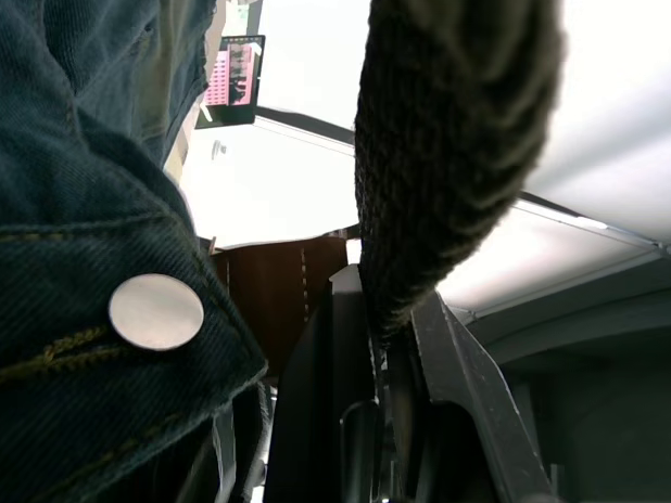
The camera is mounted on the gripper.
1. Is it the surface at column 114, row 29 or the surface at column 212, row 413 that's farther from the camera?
the surface at column 114, row 29
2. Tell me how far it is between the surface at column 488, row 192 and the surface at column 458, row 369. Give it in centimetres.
3 cm
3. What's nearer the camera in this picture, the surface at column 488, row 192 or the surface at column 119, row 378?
the surface at column 488, row 192
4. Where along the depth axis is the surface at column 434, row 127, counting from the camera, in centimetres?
5 cm
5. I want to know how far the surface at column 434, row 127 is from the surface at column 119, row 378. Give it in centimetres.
6 cm
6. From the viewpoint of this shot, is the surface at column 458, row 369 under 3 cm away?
no
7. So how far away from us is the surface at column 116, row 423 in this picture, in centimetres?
7 cm
